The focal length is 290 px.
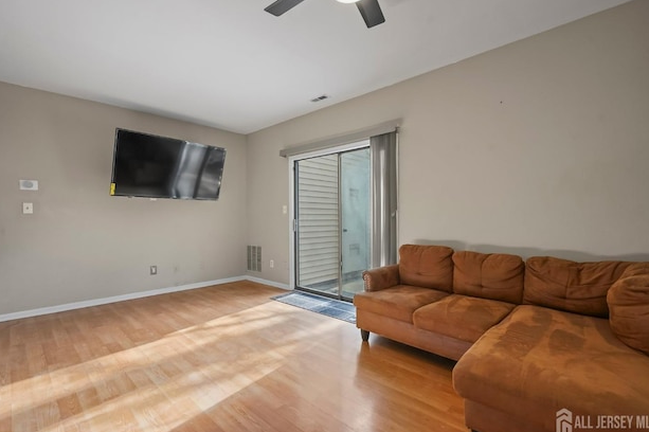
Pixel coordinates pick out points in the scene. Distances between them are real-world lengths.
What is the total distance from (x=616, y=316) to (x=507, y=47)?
7.83 feet

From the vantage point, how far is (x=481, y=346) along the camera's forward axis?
161cm

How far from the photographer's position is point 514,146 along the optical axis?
8.73ft

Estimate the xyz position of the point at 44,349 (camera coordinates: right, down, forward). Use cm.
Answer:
(-253, 121, 269)

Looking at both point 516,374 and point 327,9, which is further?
point 327,9

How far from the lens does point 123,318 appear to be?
3519 mm

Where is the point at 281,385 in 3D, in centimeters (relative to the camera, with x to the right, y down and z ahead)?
(-31, 121, 209)

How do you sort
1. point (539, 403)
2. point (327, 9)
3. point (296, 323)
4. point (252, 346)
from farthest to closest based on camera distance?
point (296, 323)
point (252, 346)
point (327, 9)
point (539, 403)

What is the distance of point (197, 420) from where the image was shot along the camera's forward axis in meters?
1.74

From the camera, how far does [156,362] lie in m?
2.45

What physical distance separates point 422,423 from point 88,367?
255 cm

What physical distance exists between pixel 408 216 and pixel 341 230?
1.27 m

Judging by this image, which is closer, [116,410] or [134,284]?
[116,410]

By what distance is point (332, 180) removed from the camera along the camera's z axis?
4553 mm

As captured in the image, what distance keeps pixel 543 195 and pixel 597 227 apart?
1.43 feet

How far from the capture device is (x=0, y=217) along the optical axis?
11.3ft

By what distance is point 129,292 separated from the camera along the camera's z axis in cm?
433

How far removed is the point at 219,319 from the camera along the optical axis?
347 centimetres

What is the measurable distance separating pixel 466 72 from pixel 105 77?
12.9ft

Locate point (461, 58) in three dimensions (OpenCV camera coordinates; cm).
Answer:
(139, -159, 295)

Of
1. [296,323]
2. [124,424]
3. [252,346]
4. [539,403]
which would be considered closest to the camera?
[539,403]

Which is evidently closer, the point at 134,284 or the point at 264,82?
the point at 264,82

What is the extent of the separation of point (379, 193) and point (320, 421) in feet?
8.09
